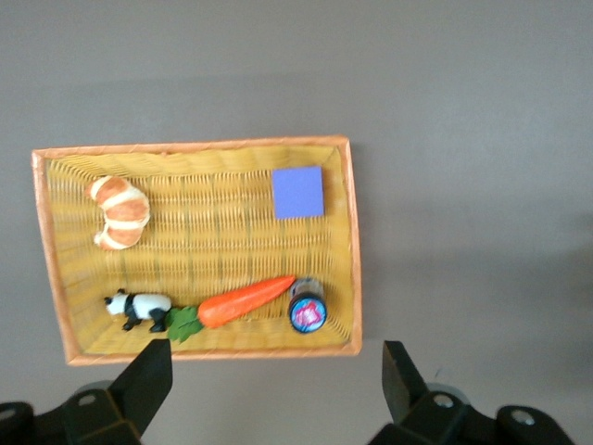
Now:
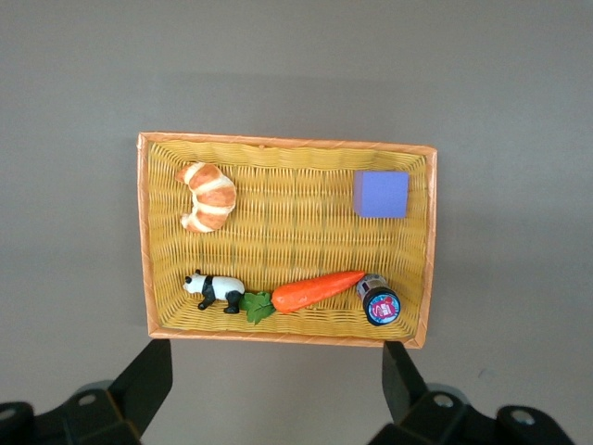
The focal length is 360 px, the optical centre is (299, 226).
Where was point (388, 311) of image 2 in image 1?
[314, 318]
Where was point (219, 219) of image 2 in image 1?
[130, 234]
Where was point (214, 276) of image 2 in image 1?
[137, 295]
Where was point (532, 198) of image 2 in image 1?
[469, 182]
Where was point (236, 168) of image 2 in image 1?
[150, 178]
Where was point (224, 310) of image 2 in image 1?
[150, 329]
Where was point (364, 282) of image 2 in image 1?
[295, 287]
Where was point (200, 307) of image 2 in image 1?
[125, 328]
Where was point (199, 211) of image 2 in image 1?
[109, 228]
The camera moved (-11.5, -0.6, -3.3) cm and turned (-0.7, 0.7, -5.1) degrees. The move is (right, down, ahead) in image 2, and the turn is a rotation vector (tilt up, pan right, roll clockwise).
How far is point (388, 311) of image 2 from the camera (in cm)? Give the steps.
In image 1: (314, 318)
Lens distortion: small
With the camera's turn undone = (314, 318) rotated by (0.7, -0.7, 5.1) degrees = (302, 314)
Disparity in x = 302 - 388 = -86 px
Pixels from centre = 302 - 299 = 3 px
Depth = (focal length * move right - pixels from centre * move ahead) / disparity = (360 * (-11.5) - 3 * (-3.3)) / (-86) = (-4140 - (-9.9)) / (-86) = -4130.1 / (-86) = 48.0 cm
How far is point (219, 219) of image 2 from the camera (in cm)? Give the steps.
In image 1: (130, 234)
Lens distortion: small
With the camera's turn undone = (130, 234) rotated by (0.7, -0.7, 5.1) degrees = (125, 214)
Disparity in x = 125 - 219 = -94 px
Pixels from centre = 125 - 299 = -174 px
Depth = (focal length * move right - pixels from centre * move ahead) / disparity = (360 * (-11.5) - (-174) * (-3.3)) / (-94) = (-4140 - 574.2) / (-94) = -4714.2 / (-94) = 50.2 cm
